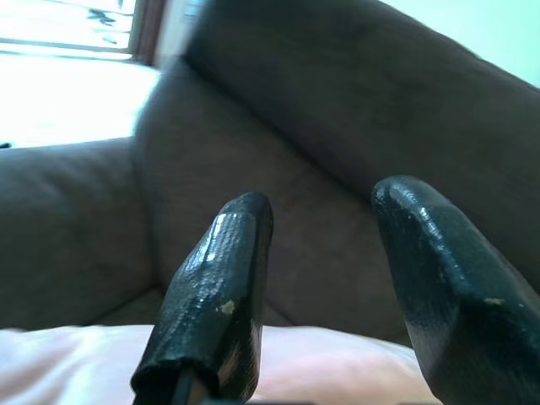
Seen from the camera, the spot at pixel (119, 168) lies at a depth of 0.538m.
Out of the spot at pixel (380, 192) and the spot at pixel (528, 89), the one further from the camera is the spot at pixel (528, 89).
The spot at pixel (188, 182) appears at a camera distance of 0.472m.
